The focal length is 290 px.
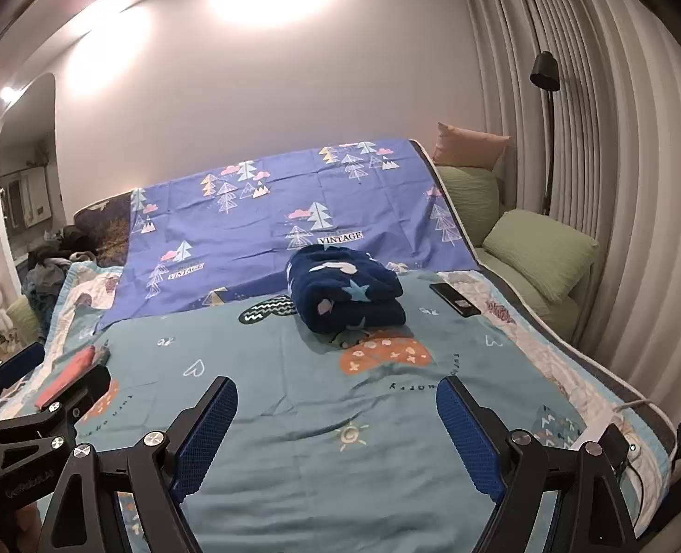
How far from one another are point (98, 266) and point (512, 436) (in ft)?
5.202

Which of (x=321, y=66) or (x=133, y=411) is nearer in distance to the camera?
(x=133, y=411)

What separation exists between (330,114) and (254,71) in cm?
47.6

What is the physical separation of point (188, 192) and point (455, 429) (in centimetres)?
144.7

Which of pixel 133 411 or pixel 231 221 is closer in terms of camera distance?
pixel 133 411

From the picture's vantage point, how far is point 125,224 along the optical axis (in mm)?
1127

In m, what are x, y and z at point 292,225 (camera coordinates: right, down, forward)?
(-0.182, -0.199, 1.080)

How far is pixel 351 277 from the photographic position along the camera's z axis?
51.8cm

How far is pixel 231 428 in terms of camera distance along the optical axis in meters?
0.320

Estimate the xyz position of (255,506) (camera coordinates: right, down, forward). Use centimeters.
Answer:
(-9.0, 23.9, 21.7)

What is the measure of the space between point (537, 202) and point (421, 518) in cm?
142.6

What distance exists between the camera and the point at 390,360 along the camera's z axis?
1.431 feet

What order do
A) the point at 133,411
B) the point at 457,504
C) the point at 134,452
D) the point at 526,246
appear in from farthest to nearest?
the point at 526,246 > the point at 133,411 > the point at 457,504 > the point at 134,452

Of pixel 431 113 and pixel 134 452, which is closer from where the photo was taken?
pixel 134 452

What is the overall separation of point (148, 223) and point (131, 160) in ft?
1.527

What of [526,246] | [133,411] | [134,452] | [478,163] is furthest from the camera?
[478,163]

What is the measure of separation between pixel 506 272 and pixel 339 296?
2.621ft

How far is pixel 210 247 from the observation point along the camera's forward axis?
3.457 feet

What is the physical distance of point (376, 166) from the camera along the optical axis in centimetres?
125.7

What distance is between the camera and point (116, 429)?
30.3 cm

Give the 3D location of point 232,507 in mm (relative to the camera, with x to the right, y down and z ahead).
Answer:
(-115, 242, 213)

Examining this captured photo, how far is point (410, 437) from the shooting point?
0.975 feet

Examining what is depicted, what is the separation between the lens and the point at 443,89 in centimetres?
127.9
